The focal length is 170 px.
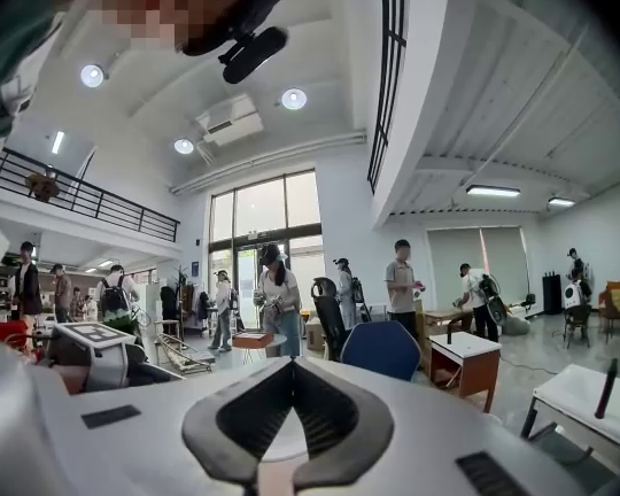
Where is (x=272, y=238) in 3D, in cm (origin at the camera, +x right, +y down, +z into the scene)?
(-96.1, -26.2, 443.0)

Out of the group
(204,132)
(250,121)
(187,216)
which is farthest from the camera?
(187,216)

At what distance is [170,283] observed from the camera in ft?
13.481

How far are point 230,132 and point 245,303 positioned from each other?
4410 millimetres

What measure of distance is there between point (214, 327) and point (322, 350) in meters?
3.159

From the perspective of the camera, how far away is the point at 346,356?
855 millimetres

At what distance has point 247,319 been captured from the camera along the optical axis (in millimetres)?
4048

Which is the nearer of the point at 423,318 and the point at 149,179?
the point at 423,318

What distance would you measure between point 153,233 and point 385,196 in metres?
5.845

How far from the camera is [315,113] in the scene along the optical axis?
159.48 inches

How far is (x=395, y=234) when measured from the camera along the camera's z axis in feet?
11.780

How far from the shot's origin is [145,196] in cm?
374.1

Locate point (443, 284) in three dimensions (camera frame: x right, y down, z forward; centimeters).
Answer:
(285.6, 68.3, 316.9)

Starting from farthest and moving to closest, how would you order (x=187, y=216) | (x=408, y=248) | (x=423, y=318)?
1. (x=187, y=216)
2. (x=423, y=318)
3. (x=408, y=248)

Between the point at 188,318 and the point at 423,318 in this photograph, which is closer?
the point at 423,318

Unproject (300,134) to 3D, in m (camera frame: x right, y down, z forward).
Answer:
(-0.219, -3.061, 4.340)

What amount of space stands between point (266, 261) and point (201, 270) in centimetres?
380.4

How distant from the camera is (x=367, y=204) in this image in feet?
12.738

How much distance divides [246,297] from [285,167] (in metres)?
3.654

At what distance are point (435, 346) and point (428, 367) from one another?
62.8 cm

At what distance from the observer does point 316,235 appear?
427.0cm

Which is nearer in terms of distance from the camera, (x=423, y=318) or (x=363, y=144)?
(x=423, y=318)

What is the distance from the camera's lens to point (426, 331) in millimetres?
2786
